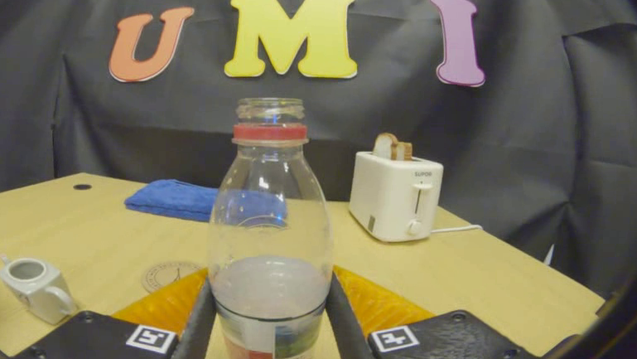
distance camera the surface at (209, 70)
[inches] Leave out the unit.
26.0
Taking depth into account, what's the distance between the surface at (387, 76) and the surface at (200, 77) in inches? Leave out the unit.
20.4
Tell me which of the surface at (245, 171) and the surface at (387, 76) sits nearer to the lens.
surface at (245, 171)
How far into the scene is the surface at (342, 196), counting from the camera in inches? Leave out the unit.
28.0
